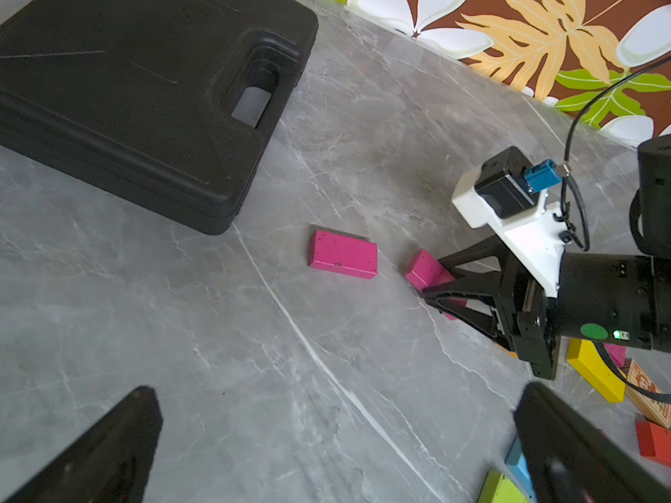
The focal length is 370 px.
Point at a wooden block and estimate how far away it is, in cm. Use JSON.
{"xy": [584, 359], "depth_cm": 37.2}
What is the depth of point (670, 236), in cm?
20.4
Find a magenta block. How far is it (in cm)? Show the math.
Position in the image: (344, 254)
Endpoints: (310, 247), (377, 261)
Size in the image = sqrt((377 - 310)^2 + (261 - 247)^2) = 68 px
True size: about 6.2 cm
Distance = focal length * true size / size in the image = 370 * 6.2 / 68 = 33.7 cm
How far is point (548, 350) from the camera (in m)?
0.254
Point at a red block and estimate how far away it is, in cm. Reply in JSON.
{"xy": [668, 447], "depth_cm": 36.3}
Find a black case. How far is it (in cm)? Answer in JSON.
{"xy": [104, 84], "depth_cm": 24.8}
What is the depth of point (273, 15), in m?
0.341
